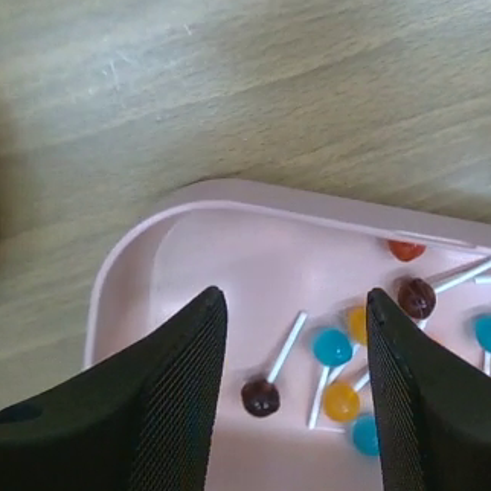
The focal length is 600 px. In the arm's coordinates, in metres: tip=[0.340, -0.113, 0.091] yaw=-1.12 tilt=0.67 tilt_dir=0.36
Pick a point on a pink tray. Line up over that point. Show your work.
Pink tray: at (285, 252)
Going straight down, the gripper lands at: (286, 237)
Error right in the picture ≈ 0.001 m
Error up in the picture ≈ -0.006 m
Picture right, in the arm's axes = (cos(yaw), sin(yaw)) = (cos(-1.12), sin(-1.12)) = (0.436, -0.900)
Picture up, in the arm's axes = (-sin(yaw), cos(yaw)) = (0.900, 0.436)
Move = error right × picture right + error up × picture up = 0.001 × (0.436, -0.900) + (-0.006) × (0.900, 0.436) = (-0.005, -0.004) m
New position = tip + move = (0.340, -0.113) + (-0.005, -0.004) = (0.335, -0.117) m
Distance to move = √((-0.005)² + (-0.004)²) = 0.006 m
Lined up before moving (within 0.02 m)? 0.006 < 0.02, so yes
